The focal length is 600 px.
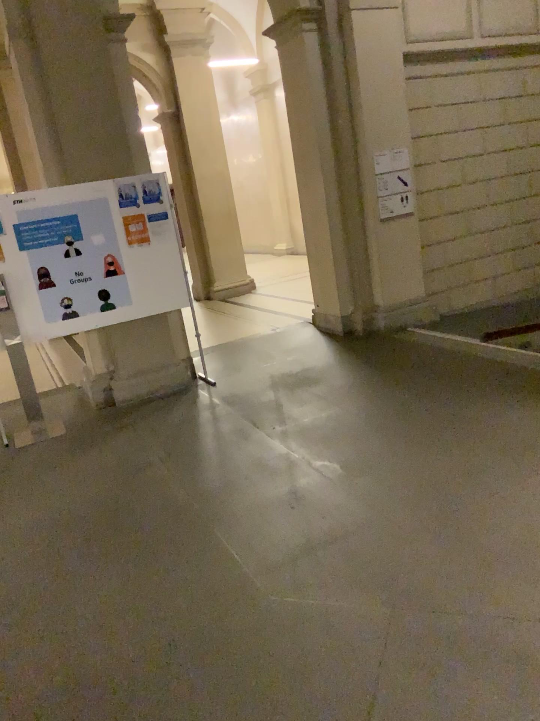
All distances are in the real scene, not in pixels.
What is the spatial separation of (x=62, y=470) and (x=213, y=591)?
6.58ft

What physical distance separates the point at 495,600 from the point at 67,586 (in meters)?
1.88

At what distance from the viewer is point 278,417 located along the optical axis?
444 centimetres

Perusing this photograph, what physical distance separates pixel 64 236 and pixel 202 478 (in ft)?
8.34

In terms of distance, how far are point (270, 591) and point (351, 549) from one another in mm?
433

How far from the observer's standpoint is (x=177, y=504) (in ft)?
11.1

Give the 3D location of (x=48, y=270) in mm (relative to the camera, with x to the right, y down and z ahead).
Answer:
(-1837, -683, 4957)

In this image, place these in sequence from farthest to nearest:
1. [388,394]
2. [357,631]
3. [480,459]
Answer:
1. [388,394]
2. [480,459]
3. [357,631]

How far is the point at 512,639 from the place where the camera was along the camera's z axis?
2.04 metres

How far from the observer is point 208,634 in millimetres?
2311

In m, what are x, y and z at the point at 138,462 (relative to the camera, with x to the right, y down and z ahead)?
(-0.89, 0.74, 4.07)

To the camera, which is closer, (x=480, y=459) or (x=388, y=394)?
(x=480, y=459)

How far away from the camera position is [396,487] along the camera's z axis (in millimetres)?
3164

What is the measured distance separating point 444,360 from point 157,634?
3394 mm

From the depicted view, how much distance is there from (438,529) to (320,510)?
62 cm

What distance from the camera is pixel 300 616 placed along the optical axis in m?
2.31

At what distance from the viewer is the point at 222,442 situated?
4160 mm

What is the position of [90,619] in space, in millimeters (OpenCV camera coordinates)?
(-755, 1127, 2520)

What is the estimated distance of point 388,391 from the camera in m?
4.54

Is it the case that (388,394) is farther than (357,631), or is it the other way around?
(388,394)

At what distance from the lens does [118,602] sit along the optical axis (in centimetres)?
260

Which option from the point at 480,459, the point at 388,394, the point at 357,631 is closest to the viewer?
the point at 357,631
